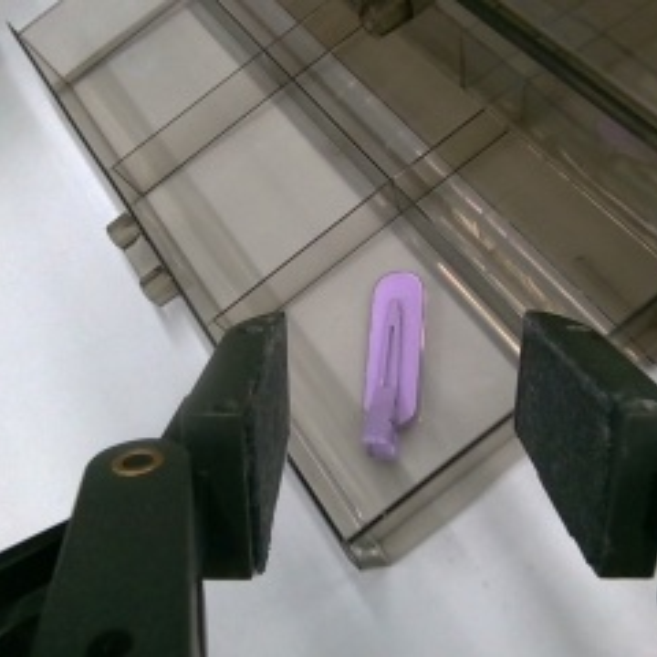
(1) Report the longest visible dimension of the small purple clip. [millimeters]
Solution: 53 millimetres.
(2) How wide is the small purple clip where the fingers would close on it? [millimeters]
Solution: 14 millimetres.
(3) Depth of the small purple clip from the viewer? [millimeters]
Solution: 164 millimetres.
